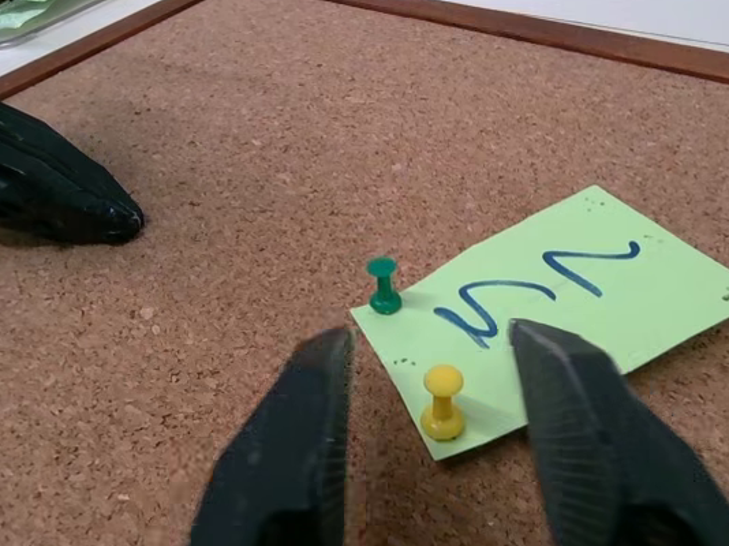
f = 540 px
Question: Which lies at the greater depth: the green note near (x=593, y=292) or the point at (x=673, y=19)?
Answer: the point at (x=673, y=19)

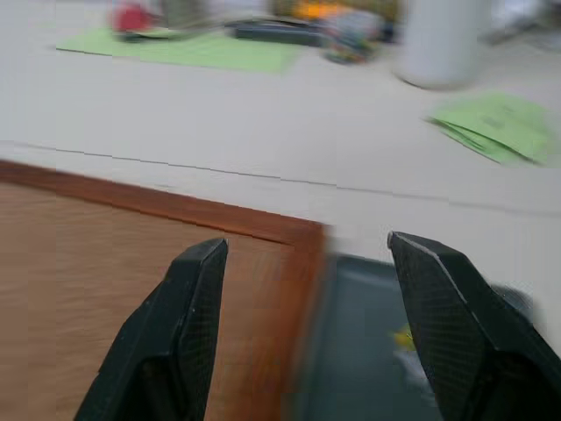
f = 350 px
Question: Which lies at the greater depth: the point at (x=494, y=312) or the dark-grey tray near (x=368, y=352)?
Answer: the dark-grey tray near (x=368, y=352)

